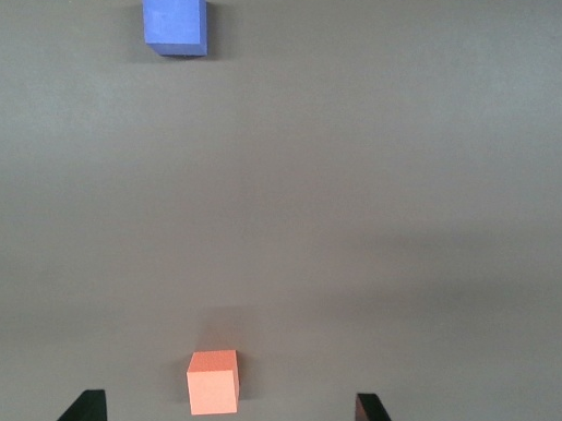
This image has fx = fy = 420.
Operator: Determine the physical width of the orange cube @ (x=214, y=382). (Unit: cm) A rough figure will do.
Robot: 7 centimetres
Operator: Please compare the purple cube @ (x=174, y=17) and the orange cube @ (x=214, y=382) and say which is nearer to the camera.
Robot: The purple cube
